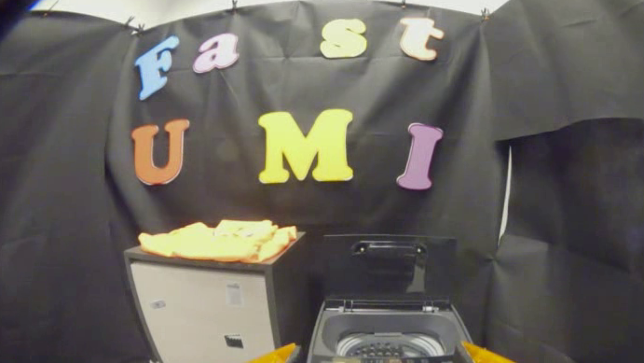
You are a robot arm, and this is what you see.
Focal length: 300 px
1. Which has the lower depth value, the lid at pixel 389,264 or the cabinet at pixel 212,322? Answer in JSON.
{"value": "cabinet"}
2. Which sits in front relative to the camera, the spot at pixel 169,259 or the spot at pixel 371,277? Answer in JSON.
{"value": "spot at pixel 169,259"}
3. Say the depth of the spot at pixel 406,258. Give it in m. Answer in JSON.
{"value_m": 0.726}
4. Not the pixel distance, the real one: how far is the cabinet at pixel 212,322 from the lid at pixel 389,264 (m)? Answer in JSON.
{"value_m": 0.471}
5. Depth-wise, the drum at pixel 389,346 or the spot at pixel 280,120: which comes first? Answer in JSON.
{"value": "drum at pixel 389,346"}
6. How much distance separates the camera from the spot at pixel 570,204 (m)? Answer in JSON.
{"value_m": 0.649}
